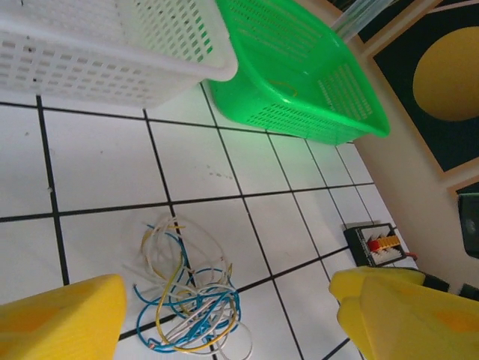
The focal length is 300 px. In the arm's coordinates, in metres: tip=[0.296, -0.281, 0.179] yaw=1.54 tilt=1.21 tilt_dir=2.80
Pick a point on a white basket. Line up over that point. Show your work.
White basket: at (125, 52)
Spot straight below the gripper: (88, 347)
Offset right in the picture ≈ -0.053 m (as if seen from straight overhead; perspective puts the point's pixel right of the landing spot)
Offset up in the picture ≈ 0.161 m
Picture right, in the arm's axes = (cos(yaw), sin(yaw)) = (cos(1.54), sin(1.54)) = (0.031, 1.000)
Picture up, in the arm's axes = (-sin(yaw), cos(yaw)) = (-1.000, 0.031)
Move = offset right * picture right + offset up * picture up = -0.053 * (0.031, 1.000) + 0.161 * (-1.000, 0.031) = (-0.163, -0.048) m
Target = tip + move = (0.296, -0.281) + (-0.163, -0.048) = (0.133, -0.329) m
Distance to move = sqrt((-0.163)^2 + (-0.048)^2) = 0.170 m
Lined up to begin with (within 0.02 m)? 0.170 >= 0.02, so no
